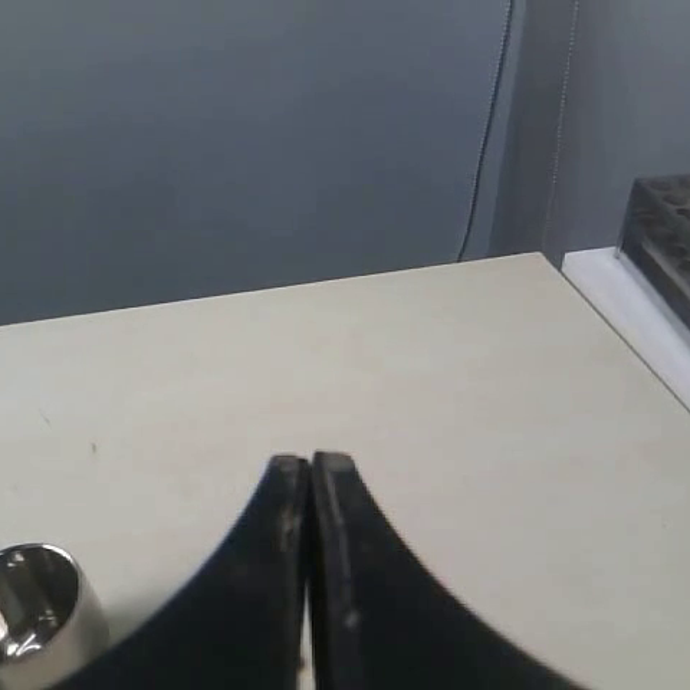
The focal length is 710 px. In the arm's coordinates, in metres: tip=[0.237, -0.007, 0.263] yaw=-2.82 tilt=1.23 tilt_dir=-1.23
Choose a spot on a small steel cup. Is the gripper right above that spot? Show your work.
Small steel cup: at (16, 614)
Going straight down, the gripper lands: below the picture
Gap right in the picture ≈ -0.169 m
Gap up in the picture ≈ 0.120 m
Picture right, in the arm's axes = (cos(yaw), sin(yaw)) = (cos(-2.82), sin(-2.82)) = (-0.949, -0.316)
Picture up, in the arm's axes = (-sin(yaw), cos(yaw)) = (0.316, -0.949)
Move = gap right × picture right + gap up × picture up = -0.169 × (-0.949, -0.316) + 0.120 × (0.316, -0.949) = (0.198, -0.060) m
Goal = tip + move = (0.237, -0.007) + (0.198, -0.060) = (0.435, -0.067) m
Distance to move = √(0.198² + (-0.060)²) = 0.207 m
Lined up (within 0.02 m)? 0.207 ≥ 0.02, so no
